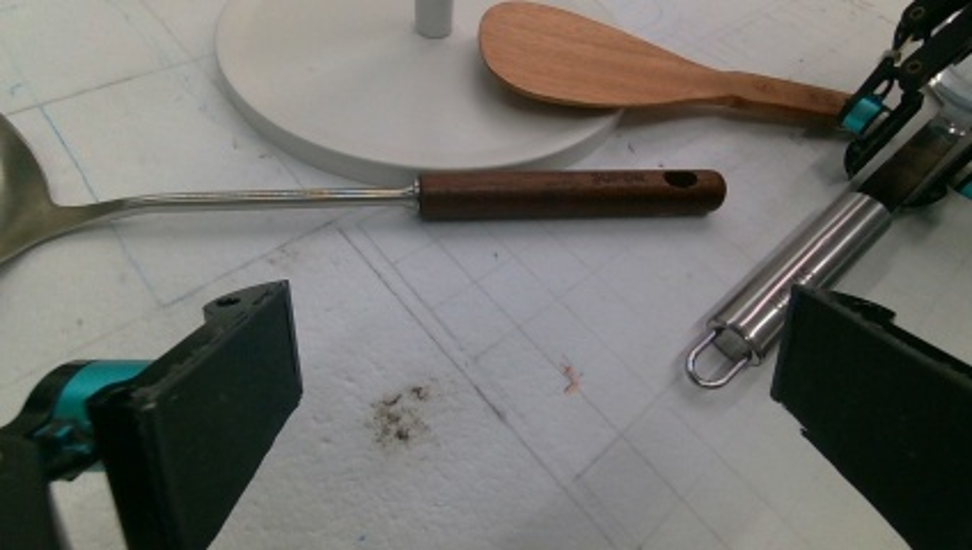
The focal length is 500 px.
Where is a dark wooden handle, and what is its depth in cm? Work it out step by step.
Position in the image: (613, 193)
Edges: (418, 196), (725, 192)
Apparent size = sqrt((725 - 418)^2 + (196 - 192)^2) = 307 px
True size: about 12.4 cm
Distance = focal length * true size / apparent size = 500 * 12.4 / 307 = 20.2 cm
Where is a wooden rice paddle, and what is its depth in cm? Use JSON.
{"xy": [562, 58], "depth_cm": 23.3}
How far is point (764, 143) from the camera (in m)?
0.249
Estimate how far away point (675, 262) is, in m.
0.198
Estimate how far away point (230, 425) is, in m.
0.071
